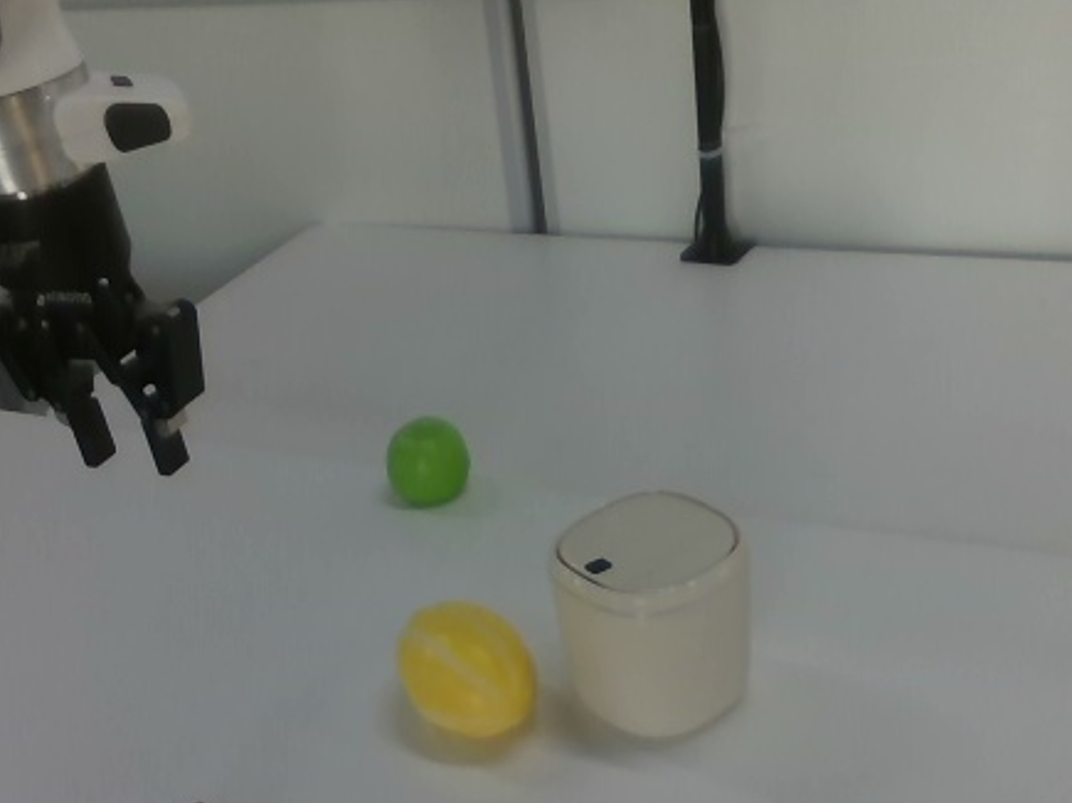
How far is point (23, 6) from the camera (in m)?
0.718
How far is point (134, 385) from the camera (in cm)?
82.7
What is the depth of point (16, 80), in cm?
72.5
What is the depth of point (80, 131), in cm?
74.9
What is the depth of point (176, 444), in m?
0.854
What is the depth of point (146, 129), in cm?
76.5
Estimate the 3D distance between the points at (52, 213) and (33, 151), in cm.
3.4
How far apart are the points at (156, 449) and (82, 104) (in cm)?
19.6
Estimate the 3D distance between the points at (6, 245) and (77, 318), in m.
0.055
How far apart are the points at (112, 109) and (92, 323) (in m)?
0.117
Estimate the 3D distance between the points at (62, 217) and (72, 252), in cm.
1.9
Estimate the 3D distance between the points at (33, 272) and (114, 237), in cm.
4.7
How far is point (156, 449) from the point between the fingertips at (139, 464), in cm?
3.6
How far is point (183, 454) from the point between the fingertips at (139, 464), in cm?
3.8
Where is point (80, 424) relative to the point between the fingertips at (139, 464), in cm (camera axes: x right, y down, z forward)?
-3.2, -2.2, -1.0
